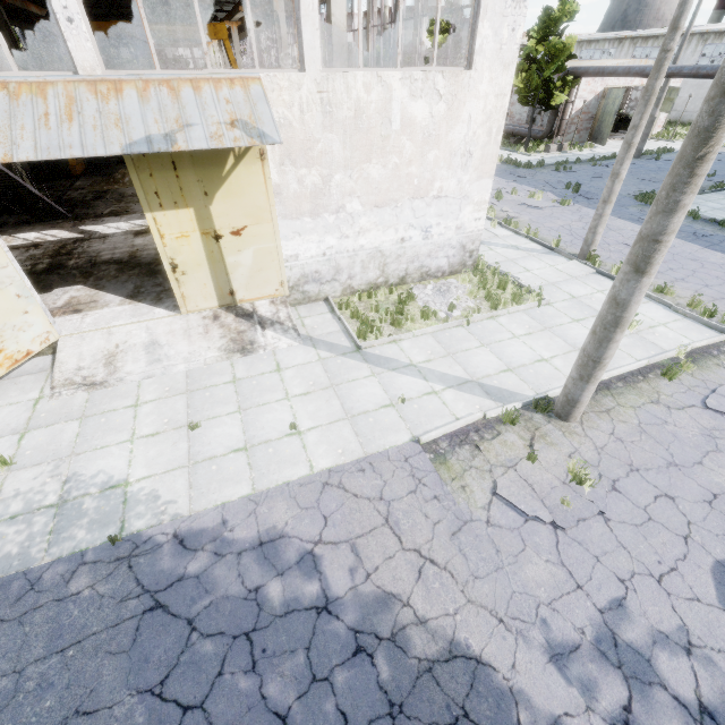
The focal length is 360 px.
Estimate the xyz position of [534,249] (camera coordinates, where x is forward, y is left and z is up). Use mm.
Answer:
(13836, -6550, 4302)

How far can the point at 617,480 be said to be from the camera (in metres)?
6.14

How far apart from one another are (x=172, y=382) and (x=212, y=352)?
3.77 feet

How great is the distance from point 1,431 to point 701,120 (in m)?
12.1

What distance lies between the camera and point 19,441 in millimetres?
6898

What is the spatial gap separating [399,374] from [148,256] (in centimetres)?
1013

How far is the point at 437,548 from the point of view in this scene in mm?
5301

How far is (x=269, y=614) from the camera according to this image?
4.68 meters

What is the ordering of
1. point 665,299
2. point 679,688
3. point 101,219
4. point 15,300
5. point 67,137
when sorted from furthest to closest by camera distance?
1. point 101,219
2. point 665,299
3. point 15,300
4. point 67,137
5. point 679,688

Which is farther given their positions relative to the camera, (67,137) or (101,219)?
(101,219)

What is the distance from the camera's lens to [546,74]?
27.3m

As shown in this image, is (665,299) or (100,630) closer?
(100,630)

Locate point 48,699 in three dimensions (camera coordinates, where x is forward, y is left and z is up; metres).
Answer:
(4.07, 3.53, -3.78)

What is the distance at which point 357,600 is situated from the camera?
15.7 feet

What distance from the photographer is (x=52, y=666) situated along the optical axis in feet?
14.1

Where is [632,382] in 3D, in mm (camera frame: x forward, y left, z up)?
(8039, -5992, -440)

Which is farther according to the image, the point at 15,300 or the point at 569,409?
the point at 15,300

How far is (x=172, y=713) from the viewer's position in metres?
3.97

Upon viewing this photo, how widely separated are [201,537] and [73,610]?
5.40 feet

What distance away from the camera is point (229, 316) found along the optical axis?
969 cm

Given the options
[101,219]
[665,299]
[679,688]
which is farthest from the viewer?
[101,219]

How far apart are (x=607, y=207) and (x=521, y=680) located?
1323 centimetres

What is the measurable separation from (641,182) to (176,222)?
84.3 feet
